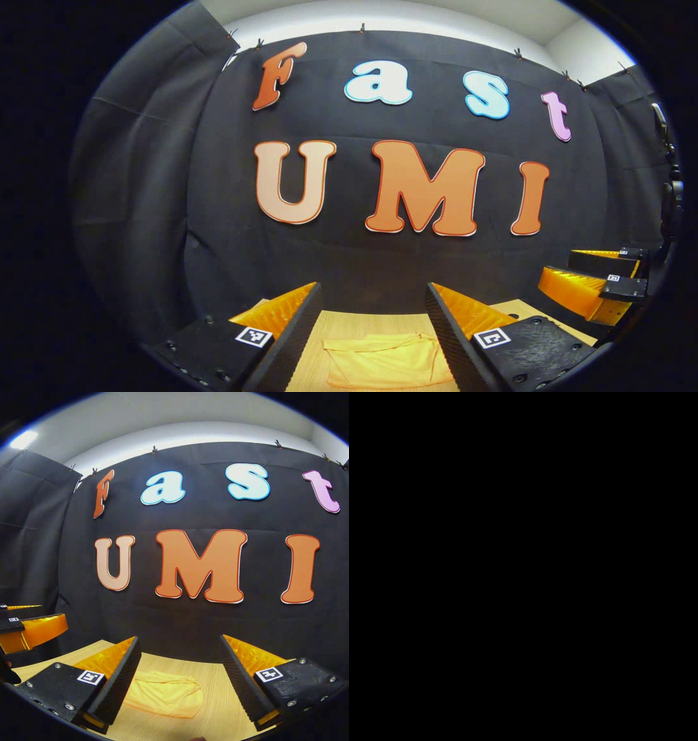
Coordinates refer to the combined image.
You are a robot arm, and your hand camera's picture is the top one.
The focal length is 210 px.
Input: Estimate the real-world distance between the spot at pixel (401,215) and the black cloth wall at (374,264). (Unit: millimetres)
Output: 205 mm or so.
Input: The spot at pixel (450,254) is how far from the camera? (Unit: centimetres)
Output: The spot at pixel (450,254) sits about 61.2 cm away.
